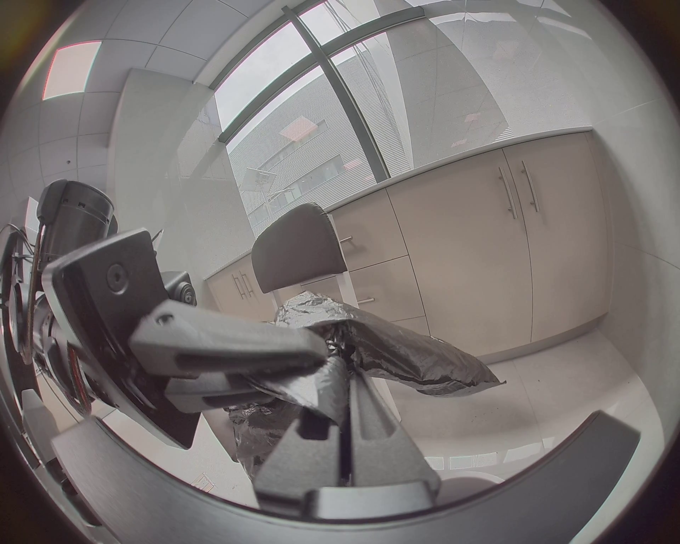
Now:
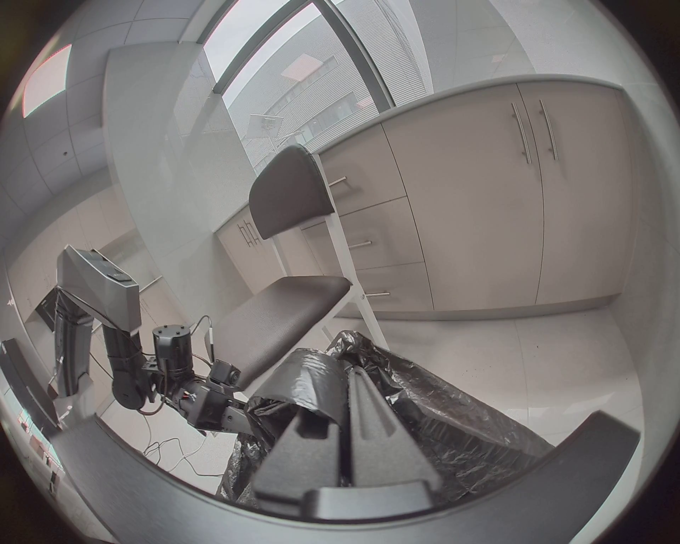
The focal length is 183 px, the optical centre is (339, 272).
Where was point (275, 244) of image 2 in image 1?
[275, 298]
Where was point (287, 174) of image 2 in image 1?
[300, 231]
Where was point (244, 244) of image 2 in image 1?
[236, 295]
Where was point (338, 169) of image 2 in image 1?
[344, 229]
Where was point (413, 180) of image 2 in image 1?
[414, 239]
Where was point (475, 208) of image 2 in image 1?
[470, 262]
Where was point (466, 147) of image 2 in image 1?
[461, 208]
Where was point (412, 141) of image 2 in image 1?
[414, 205]
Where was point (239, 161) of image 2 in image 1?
[236, 212]
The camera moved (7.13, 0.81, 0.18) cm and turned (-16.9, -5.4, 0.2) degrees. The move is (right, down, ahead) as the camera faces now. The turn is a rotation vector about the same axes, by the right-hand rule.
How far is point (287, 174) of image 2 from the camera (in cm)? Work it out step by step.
In image 1: (300, 231)
Lens distortion: too large to triangulate
Depth by eye ≈ 41.8 cm
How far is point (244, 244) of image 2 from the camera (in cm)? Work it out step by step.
In image 1: (236, 295)
Lens distortion: too large to triangulate
Depth by eye ≈ 102.5 cm
